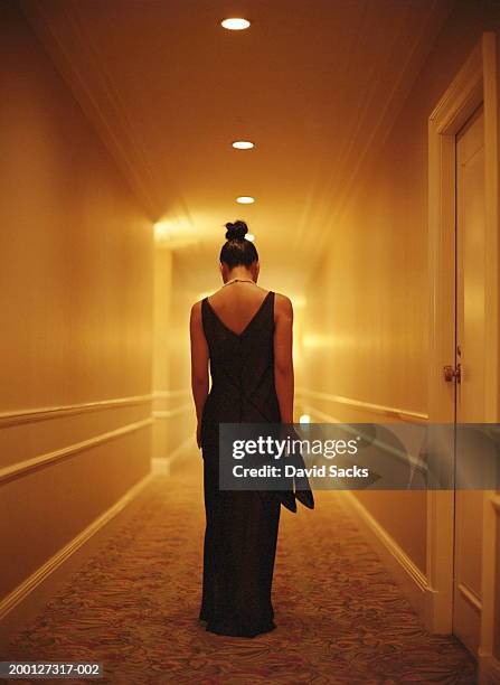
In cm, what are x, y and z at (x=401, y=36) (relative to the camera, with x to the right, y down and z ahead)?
(68, -138, 339)

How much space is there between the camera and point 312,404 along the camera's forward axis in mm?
10219

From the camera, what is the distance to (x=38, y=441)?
3426mm

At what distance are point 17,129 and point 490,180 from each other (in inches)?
75.2

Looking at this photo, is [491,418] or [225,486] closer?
[491,418]

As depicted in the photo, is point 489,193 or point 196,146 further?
point 196,146

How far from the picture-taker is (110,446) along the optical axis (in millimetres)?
5195

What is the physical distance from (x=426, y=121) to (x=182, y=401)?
7.54 m

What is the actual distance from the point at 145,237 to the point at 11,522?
12.8 ft

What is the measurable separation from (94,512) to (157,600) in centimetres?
130

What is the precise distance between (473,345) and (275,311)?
2.57 ft

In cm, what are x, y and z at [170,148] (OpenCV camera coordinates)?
(-53, -130, 505)

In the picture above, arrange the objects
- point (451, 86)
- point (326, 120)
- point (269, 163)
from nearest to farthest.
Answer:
point (451, 86) → point (326, 120) → point (269, 163)

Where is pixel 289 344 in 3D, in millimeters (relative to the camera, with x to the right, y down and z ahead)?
(158, 7, 3033)

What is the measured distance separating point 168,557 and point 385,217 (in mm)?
2405

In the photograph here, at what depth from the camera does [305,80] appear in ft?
13.0

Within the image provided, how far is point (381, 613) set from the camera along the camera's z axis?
335 centimetres

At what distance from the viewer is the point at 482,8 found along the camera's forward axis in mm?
2660

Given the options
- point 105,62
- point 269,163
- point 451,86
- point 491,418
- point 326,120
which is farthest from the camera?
point 269,163

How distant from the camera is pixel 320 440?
352 inches

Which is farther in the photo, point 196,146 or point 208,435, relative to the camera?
point 196,146

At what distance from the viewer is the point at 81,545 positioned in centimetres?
422

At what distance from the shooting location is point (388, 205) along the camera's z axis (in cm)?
450
